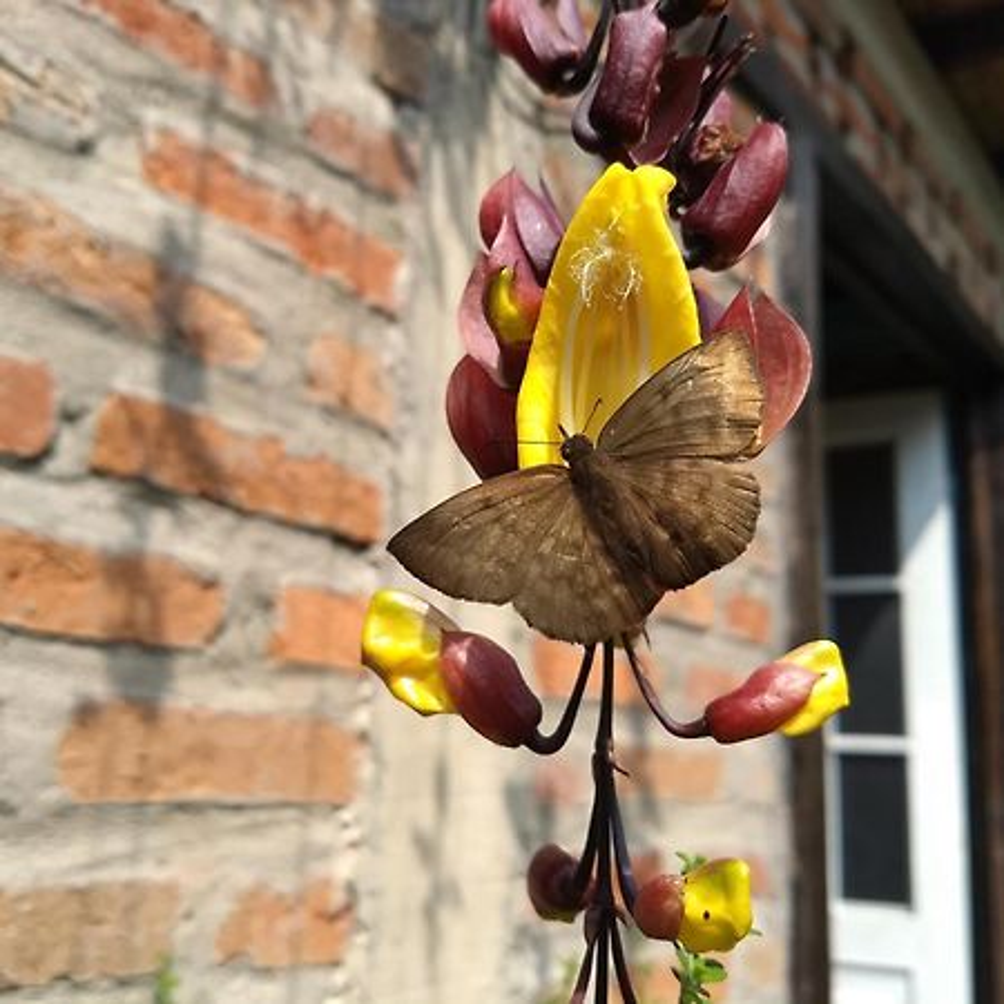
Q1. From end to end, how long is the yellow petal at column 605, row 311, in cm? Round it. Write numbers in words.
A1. four centimetres

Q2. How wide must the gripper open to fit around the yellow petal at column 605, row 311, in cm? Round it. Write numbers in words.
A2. two centimetres

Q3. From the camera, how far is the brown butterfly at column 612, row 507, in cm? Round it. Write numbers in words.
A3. twenty-three centimetres

